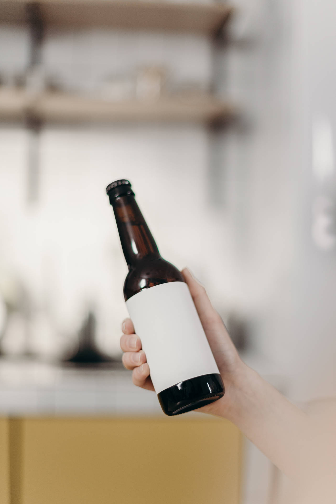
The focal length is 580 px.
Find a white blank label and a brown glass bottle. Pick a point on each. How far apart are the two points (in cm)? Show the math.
White blank label: pixel (170, 334), depth: about 52.2 cm
Brown glass bottle: pixel (162, 313), depth: about 52.8 cm
Gap in the image plane: about 2.0 cm
Depth gap = 52.8 - 52.2 = 0.6 cm
Total distance = sqrt(gap in the image plane^2 + depth gap^2) = sqrt(2.0^2 + 0.6^2) = 2.1 cm
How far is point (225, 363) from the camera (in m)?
0.65
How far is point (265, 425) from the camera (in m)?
0.62
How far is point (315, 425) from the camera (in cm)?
61.6
